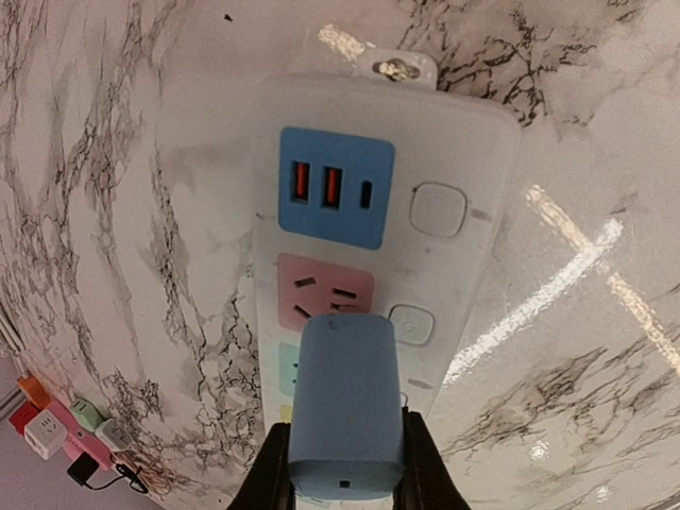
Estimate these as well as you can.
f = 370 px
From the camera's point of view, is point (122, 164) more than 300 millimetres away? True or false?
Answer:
False.
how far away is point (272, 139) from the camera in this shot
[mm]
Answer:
Approx. 103 millimetres.
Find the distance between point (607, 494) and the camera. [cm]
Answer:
Approx. 17.0 centimetres.
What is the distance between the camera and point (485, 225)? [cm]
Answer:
Approx. 9.5 centimetres.
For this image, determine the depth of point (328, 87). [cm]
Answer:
Approx. 9.2 centimetres.
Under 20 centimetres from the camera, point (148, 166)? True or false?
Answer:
True.
